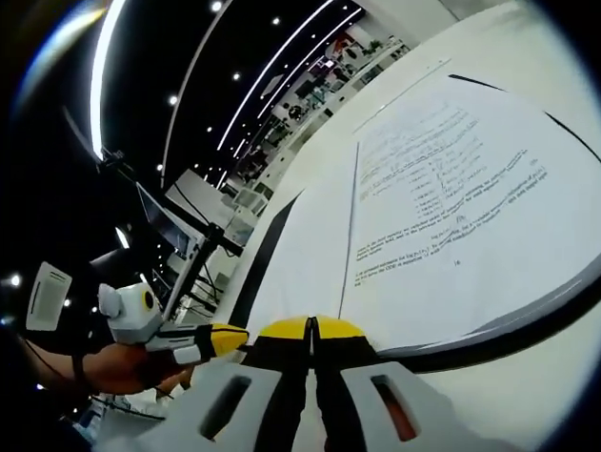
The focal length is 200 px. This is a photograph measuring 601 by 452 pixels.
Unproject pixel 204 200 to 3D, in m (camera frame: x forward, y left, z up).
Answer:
(4.248, 2.217, 0.588)

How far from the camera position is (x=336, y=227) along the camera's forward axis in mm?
194

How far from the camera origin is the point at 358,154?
260mm

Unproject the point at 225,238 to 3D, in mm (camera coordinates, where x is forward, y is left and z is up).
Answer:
(661, 260, -43)

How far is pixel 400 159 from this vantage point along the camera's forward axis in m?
0.163

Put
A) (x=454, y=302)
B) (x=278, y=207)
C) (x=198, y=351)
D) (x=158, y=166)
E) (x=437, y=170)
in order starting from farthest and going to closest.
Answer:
1. (x=158, y=166)
2. (x=278, y=207)
3. (x=198, y=351)
4. (x=437, y=170)
5. (x=454, y=302)

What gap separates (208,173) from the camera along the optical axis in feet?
16.331

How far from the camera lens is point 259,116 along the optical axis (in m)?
5.203

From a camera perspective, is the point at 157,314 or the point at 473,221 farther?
the point at 157,314

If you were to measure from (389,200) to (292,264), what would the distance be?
13.4 cm

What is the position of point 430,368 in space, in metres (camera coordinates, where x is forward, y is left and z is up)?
(0.058, -0.057, -0.063)

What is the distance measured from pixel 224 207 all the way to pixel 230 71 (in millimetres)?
3062

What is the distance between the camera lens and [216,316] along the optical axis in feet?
1.443

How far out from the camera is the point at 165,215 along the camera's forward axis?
1.460 feet

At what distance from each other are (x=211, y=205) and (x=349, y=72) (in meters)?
4.234

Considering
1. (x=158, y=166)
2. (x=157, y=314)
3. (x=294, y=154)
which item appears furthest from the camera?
(x=158, y=166)

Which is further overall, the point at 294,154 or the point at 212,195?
the point at 212,195

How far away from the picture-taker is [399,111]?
9.13 inches

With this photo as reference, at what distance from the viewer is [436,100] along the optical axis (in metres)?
0.159

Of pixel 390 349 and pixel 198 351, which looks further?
pixel 198 351

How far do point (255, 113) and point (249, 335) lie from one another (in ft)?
20.273

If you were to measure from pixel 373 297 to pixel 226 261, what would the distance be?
6.536 ft

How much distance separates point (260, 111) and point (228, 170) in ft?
6.601
